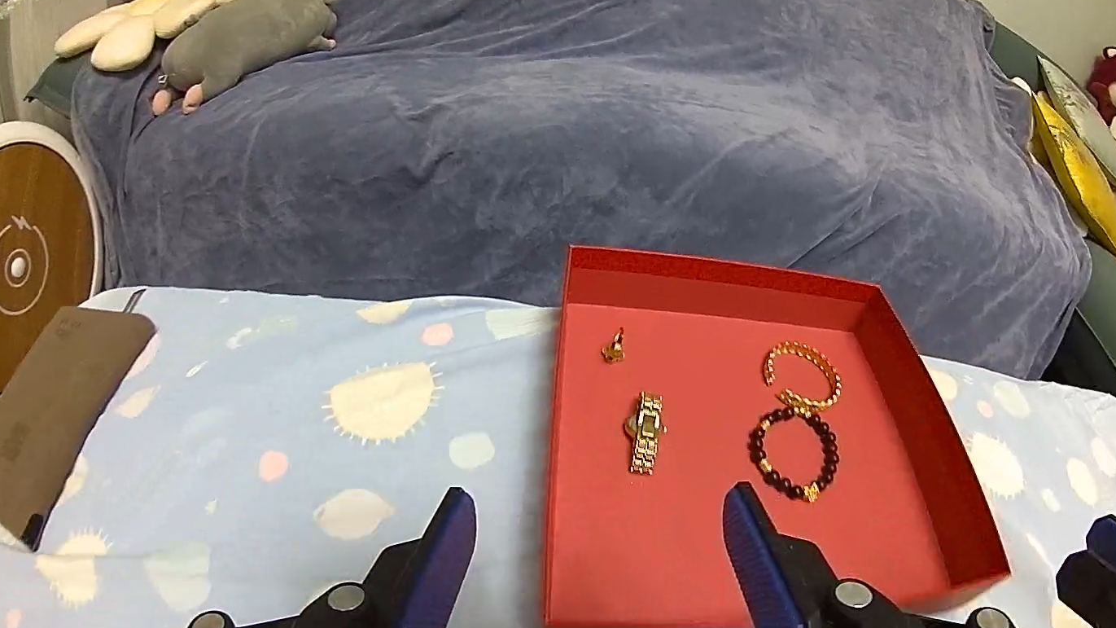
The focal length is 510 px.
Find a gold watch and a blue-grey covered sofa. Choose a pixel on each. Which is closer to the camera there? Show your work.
Gold watch: at (649, 431), depth ≈ 27.4 cm
Blue-grey covered sofa: at (600, 109), depth ≈ 66.7 cm
Comparison: 27.4 < 66.7
Answer: gold watch
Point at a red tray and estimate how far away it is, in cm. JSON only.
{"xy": [680, 544], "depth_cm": 24.3}
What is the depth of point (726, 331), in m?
0.355
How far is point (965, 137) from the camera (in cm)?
86.8
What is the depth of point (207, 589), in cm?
17.5
